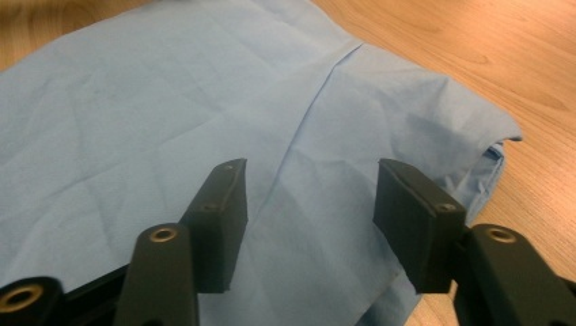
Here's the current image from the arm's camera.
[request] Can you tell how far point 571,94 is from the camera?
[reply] 0.172 meters
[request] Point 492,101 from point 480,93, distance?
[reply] 0.008 meters
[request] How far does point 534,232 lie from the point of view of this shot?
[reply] 0.126 meters
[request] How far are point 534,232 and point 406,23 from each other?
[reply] 0.162 meters
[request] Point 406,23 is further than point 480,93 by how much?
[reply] 0.043 meters
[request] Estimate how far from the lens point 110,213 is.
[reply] 0.109 meters
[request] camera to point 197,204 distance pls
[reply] 0.071 meters
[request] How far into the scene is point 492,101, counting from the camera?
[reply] 0.171 meters
